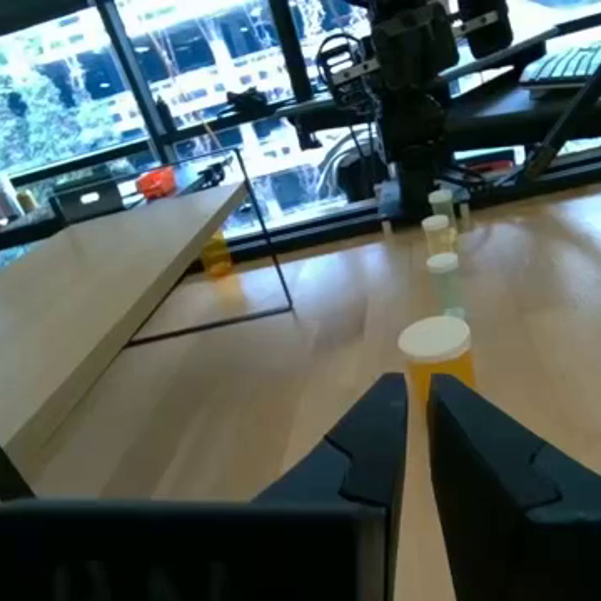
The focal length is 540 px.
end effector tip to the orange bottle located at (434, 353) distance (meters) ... 0.23
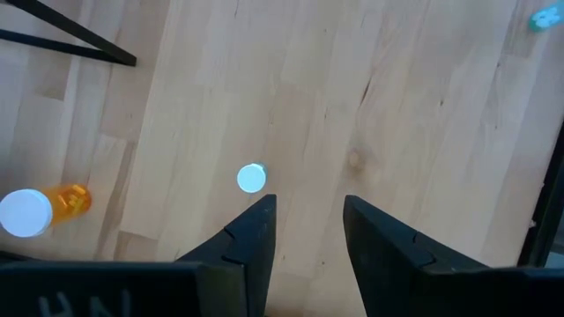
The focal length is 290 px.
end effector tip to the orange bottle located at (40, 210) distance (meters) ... 0.29
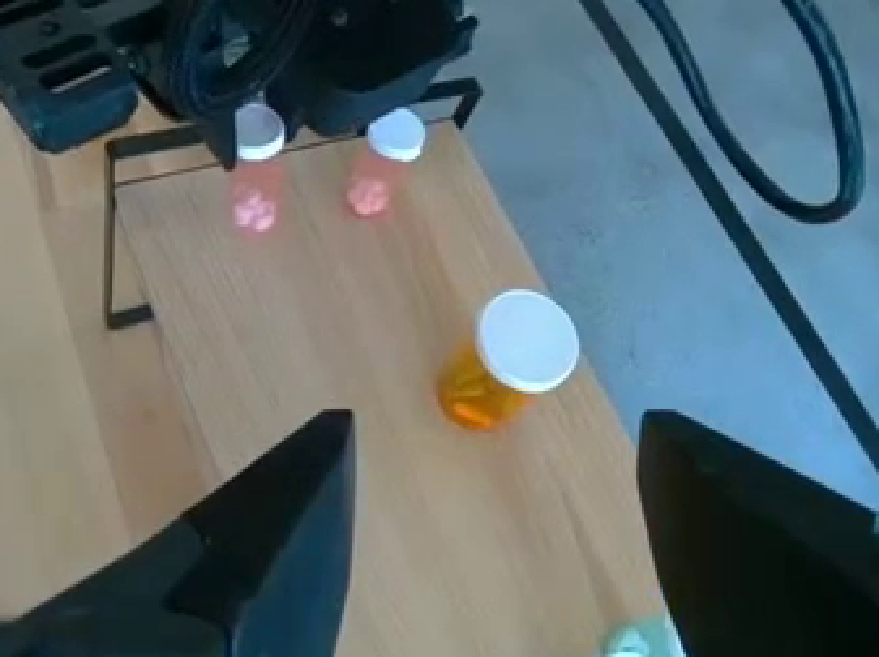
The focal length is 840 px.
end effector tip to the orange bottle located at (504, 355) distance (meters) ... 0.24
